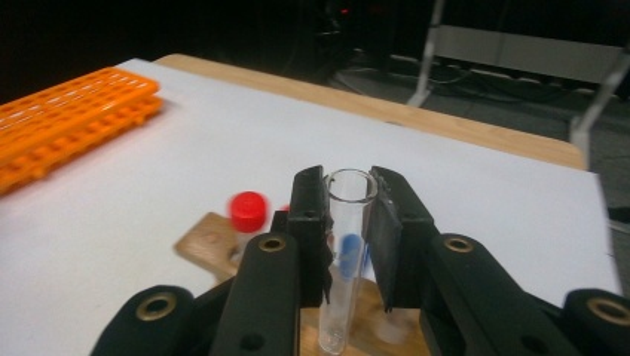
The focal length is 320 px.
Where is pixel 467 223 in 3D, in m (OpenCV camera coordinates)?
(0.153, 0.045, 0.320)

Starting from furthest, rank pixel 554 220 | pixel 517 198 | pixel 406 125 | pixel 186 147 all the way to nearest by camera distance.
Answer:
pixel 406 125 → pixel 186 147 → pixel 517 198 → pixel 554 220

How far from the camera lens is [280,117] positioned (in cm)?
47.5

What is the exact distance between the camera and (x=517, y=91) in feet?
5.899

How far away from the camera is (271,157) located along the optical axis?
0.405m

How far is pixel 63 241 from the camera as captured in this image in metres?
0.311

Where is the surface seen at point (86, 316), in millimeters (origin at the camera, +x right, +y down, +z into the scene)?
(-181, 110, 254)

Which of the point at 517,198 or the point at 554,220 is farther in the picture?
the point at 517,198

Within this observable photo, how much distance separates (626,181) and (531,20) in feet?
2.821

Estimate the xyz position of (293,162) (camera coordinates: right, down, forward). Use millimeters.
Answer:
(-25, -20, 397)

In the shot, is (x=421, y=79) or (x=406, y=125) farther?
(x=421, y=79)

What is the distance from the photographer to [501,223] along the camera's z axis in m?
0.319

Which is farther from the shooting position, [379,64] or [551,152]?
[379,64]

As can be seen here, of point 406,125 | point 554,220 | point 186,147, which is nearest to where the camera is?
point 554,220

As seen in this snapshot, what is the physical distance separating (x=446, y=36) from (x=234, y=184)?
1.559 meters

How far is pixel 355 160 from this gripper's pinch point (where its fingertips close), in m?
0.288

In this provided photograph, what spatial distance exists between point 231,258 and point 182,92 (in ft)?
1.422

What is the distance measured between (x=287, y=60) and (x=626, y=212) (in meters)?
1.481

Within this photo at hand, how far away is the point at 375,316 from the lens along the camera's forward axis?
0.164 meters

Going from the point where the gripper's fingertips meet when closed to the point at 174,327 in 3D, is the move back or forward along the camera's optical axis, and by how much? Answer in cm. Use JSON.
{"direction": "back", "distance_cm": 5.9}

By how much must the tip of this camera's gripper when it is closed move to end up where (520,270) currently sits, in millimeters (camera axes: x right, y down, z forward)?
(171, 72, 166)

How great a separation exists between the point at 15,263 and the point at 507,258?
0.447 meters

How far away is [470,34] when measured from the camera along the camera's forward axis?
4.914 feet

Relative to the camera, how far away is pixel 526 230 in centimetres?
31.1

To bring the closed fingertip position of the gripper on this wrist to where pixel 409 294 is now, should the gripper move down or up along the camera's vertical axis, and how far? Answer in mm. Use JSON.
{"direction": "down", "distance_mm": 21}

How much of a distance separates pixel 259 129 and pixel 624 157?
1.643 metres

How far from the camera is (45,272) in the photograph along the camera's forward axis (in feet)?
0.936
